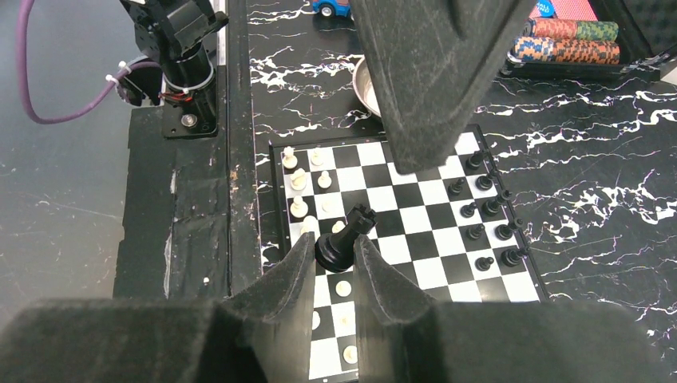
(1) Please tell me the depth of the board at (421, 217) as seen from the camera.
Solution: approximately 15.9 in
(2) What distance is pixel (73, 17) from the camera at?
Solution: approximately 20.9 in
(3) What's the camera's distance to pixel (629, 185)?
Solution: approximately 18.3 in
(4) Check which of pixel (89, 20) and pixel (388, 250) is farther from the camera.
Solution: pixel (89, 20)
(5) i need the depth for pixel (362, 84)
Solution: approximately 18.7 in
(6) What's the range from the camera to pixel (639, 189)?
Solution: approximately 18.2 in
(7) Is pixel (656, 329) at less than 40 in from the camera?
Solution: yes
